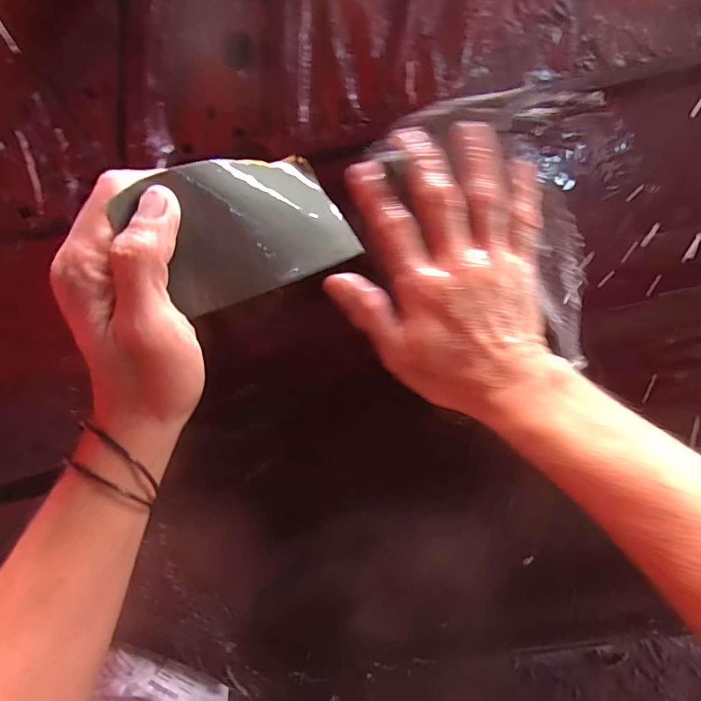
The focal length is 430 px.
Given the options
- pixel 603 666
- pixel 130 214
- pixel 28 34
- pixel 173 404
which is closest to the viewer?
pixel 130 214

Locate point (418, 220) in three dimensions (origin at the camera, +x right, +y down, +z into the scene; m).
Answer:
(0.045, -0.085, 0.281)

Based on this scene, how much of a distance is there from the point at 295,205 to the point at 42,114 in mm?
203

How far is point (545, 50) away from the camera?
0.299 meters

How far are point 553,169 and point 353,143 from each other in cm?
14.2

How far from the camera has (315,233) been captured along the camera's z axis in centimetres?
23.2

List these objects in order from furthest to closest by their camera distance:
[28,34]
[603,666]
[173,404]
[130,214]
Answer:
[603,666] > [28,34] > [173,404] > [130,214]

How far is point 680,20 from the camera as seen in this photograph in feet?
0.951

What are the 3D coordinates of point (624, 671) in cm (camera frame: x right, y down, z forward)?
(49.9, 58.5, 78.5)

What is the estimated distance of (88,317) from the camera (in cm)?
19.4

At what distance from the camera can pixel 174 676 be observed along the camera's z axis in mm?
548

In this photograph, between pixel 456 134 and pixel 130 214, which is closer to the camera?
pixel 130 214

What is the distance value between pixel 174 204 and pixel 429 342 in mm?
161

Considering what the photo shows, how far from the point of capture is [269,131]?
1.033ft

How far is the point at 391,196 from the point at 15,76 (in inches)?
10.05

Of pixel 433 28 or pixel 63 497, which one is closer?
pixel 63 497

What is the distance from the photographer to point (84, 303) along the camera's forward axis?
0.633 ft

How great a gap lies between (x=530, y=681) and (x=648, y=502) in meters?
0.862

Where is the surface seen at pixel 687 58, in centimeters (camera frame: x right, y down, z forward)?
(23.5, -20.3, 30.0)

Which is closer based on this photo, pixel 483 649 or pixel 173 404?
pixel 173 404

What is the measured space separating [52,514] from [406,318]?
22.0 centimetres

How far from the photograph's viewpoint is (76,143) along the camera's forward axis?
0.995ft

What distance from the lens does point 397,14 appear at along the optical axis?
287 millimetres
